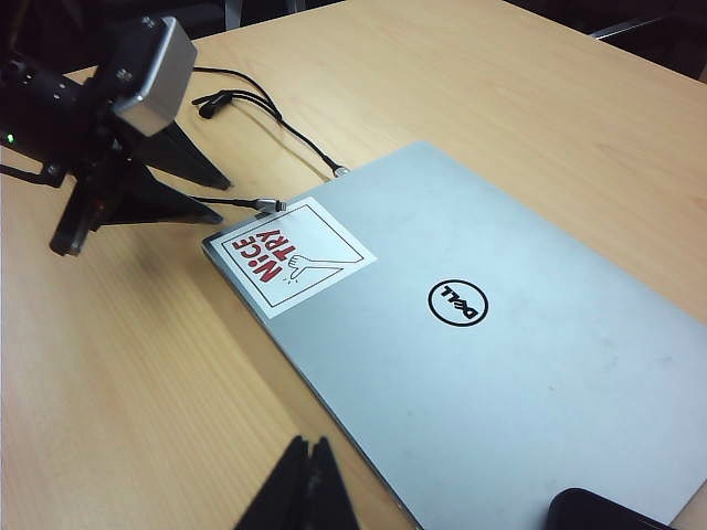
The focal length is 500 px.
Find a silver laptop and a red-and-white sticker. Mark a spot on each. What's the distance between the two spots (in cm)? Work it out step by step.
Silver laptop: pixel (497, 367), depth ~ 30.4 cm
Red-and-white sticker: pixel (291, 254), depth ~ 36.6 cm
Offset across the image ~ 15.0 cm
Depth offset = 36.6 - 30.4 = 6.2 cm
Straight-line distance = sqrt(offset across the image**2 + depth offset**2) = sqrt(15.0**2 + 6.2**2) = 16.2 cm
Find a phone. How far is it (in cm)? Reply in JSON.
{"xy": [578, 508], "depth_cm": 23.6}
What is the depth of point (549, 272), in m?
0.358
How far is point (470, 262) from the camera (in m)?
0.363
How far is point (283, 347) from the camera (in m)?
0.313
